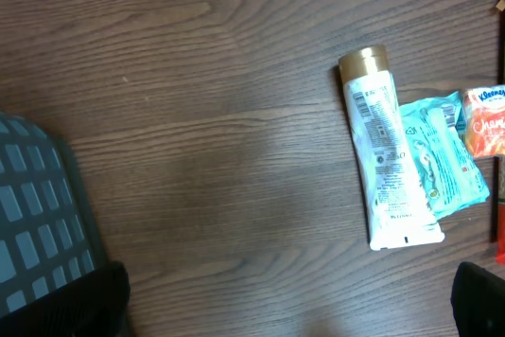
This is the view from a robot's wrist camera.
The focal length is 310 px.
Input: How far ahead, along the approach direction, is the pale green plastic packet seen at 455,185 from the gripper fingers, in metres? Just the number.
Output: 0.208
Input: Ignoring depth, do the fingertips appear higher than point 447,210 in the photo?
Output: no
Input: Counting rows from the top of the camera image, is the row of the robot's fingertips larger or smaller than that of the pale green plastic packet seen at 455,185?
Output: larger
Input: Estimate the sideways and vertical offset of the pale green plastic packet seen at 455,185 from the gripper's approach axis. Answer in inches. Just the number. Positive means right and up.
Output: (7.0, -3.2)
